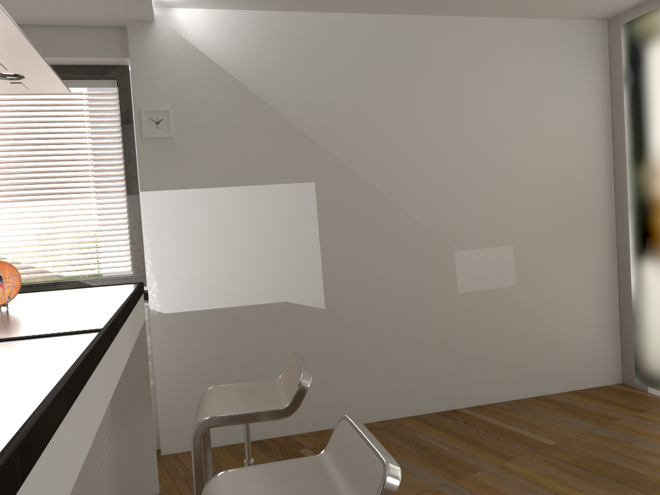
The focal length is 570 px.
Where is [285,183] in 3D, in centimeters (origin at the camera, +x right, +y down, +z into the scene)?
(-29, -42, 371)

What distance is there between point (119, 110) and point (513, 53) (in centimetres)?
275

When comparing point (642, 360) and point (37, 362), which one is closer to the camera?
point (37, 362)

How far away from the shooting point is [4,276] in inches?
88.7

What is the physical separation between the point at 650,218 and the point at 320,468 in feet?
11.3

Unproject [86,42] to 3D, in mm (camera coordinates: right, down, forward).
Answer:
(-1485, -1253, 3489)

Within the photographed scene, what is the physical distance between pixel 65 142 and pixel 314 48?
171 cm

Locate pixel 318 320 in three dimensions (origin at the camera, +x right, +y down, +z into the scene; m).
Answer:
(-0.08, 0.48, 3.79)

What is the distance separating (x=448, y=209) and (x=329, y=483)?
2836 millimetres

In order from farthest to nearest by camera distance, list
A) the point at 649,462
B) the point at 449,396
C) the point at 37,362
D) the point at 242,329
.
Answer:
1. the point at 449,396
2. the point at 242,329
3. the point at 649,462
4. the point at 37,362

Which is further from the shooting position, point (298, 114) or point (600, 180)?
point (600, 180)

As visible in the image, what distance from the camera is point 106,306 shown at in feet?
6.94

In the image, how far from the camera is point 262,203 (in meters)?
3.67

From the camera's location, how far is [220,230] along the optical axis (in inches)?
142

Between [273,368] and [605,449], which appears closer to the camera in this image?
[605,449]

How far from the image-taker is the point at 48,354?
4.30 ft

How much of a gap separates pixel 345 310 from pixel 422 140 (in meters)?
1.28

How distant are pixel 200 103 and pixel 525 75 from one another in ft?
7.57

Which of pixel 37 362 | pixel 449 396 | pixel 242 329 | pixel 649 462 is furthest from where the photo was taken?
pixel 449 396

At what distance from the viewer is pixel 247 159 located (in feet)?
11.9

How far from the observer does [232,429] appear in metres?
3.67

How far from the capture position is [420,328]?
3.97 metres

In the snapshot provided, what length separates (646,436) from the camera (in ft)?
11.1
